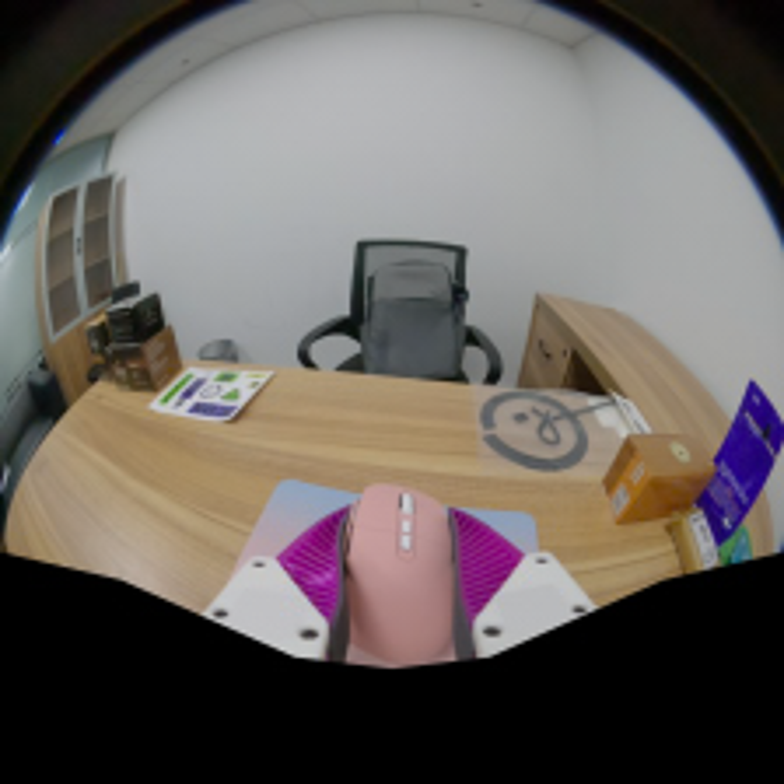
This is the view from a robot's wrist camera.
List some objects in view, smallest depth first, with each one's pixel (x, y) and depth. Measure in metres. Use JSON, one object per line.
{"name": "mouse pad", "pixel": [292, 509], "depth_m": 0.277}
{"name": "transparent plastic bag", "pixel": [519, 428], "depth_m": 0.388}
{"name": "brown cardboard box", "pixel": [148, 365], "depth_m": 0.420}
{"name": "white green paper leaflet", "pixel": [197, 393], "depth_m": 0.446}
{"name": "wooden cabinet", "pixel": [554, 358], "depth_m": 0.882}
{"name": "gray backpack", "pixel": [414, 327], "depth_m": 0.993}
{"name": "black office chair", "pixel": [372, 257], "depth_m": 1.119}
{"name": "black office chair", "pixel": [225, 351], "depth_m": 1.851}

